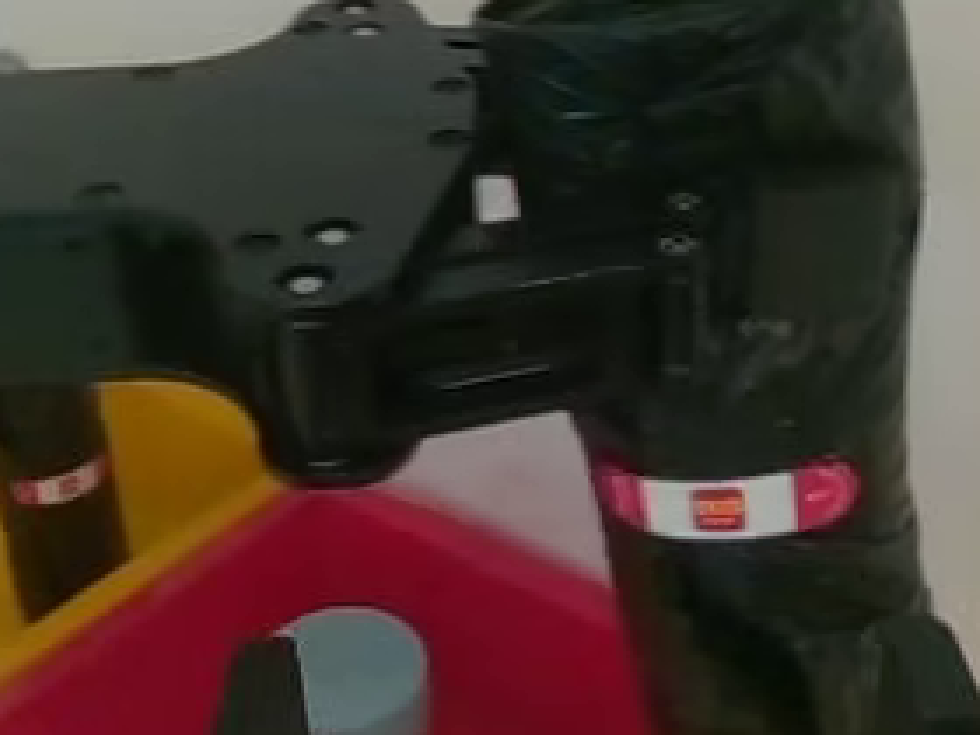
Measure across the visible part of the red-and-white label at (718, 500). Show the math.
True size ≈ 3.3 cm
Edge pixels: (604, 504), (856, 496)
Apparent size = √((856 - 604)² + (504 - 496)²) = 252 px
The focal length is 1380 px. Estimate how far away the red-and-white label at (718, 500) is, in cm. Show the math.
Distance from the camera = focal length × true size / apparent size = 1380 × 3.3 / 252 = 18.1 cm
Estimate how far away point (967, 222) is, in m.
0.326
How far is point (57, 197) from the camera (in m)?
0.162
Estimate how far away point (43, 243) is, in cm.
16.1
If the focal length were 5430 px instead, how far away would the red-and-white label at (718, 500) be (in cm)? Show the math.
Distance from the camera = focal length × true size / apparent size = 5430 × 3.3 / 252 = 71.1 cm
